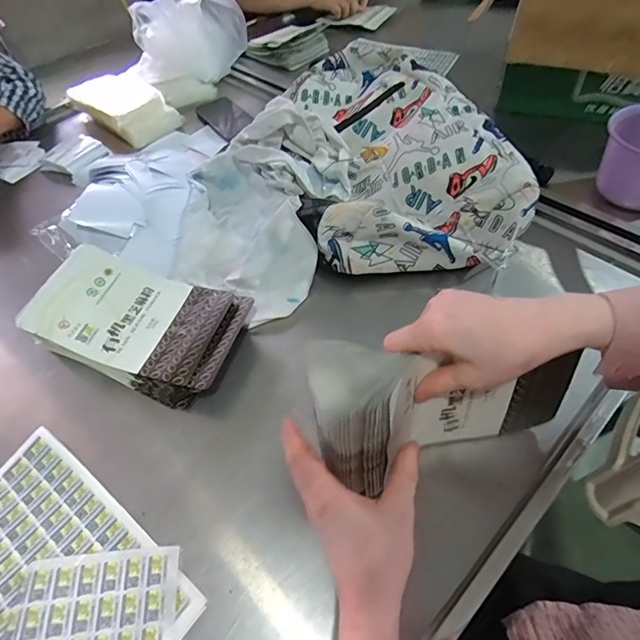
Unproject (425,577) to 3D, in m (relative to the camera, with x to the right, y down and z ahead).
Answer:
(0.114, 0.280, 0.472)

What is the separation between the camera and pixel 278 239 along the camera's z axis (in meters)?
0.60

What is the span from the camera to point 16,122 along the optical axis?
890mm

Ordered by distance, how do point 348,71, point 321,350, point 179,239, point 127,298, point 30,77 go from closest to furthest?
point 321,350 → point 127,298 → point 179,239 → point 348,71 → point 30,77

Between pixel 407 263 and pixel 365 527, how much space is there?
14.29 inches

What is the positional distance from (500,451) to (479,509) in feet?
0.23

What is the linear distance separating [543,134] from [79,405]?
95.6cm

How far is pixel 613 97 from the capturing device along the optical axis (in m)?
0.73

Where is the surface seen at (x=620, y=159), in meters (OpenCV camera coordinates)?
(0.407, -0.218, 0.589)

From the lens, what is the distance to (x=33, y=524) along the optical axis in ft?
1.48

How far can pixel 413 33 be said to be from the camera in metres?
1.30

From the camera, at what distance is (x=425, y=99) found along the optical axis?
67.3 cm

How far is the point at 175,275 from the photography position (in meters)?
0.64

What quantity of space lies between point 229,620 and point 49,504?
23.1cm

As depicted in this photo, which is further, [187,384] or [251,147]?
[251,147]

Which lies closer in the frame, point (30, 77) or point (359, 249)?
point (359, 249)

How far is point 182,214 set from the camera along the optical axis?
67.8 centimetres

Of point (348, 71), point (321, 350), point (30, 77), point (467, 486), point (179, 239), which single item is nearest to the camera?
point (321, 350)

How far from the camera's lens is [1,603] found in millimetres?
407

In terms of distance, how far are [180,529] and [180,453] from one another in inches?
3.32

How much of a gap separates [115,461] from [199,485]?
9.8 cm

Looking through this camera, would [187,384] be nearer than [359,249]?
Yes

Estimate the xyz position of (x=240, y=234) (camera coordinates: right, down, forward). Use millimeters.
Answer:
(-126, -136, 691)
